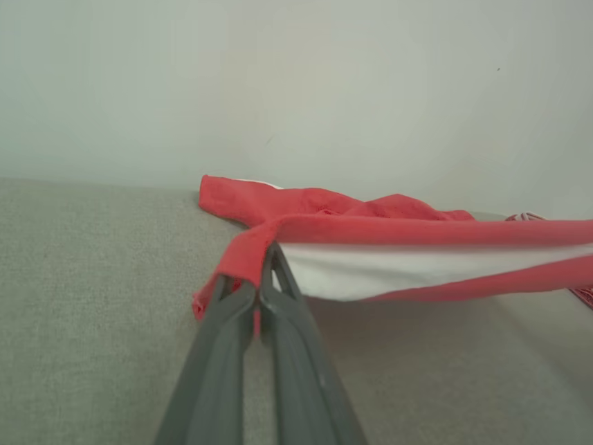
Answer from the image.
Q: Distance, the spot at <499, 334> to the spot at <203, 43>, in mm? Reply in plain English.
A: The spot at <499, 334> and the spot at <203, 43> are 448 mm apart.
Q: Now find how far the spot at <500, 327> is from the spot at <41, 111>. Answer in mm. Reply in plain English.
A: As the crow flies, the spot at <41, 111> to the spot at <500, 327> is 551 mm.
Q: in the picture how much farther away the spot at <500, 327> is than the spot at <549, 425>
Answer in mm. Reply in plain English.
A: Along the optical axis, the spot at <500, 327> is offset behind the spot at <549, 425> by 91 mm.
Q: How far back from the spot at <499, 334> is the spot at <439, 64> along the optical axis, in mm? Reply in plain English.
A: The camera's distance to the spot at <439, 64> is greater than its distance to the spot at <499, 334> by 237 mm.
Q: From this vantage point, how far off is the spot at <41, 111>, in mm? Reply in plain English.
A: By my estimate, the spot at <41, 111> is 357 mm from the camera.
Q: If I'm looking through this camera, how far away is the spot at <203, 43>, in mm? Reply in plain English.
A: Looking through the camera, the spot at <203, 43> is about 403 mm away.
Q: distance camera the spot at <219, 1>
Answer in mm. Reply in plain English.
A: The spot at <219, 1> appears at a camera distance of 388 mm.
Q: Now find how far the spot at <549, 425> is from the spot at <219, 1>. Answer in mm. Reply in plain English.
A: The spot at <549, 425> lies at a distance from the spot at <219, 1> of about 506 mm.
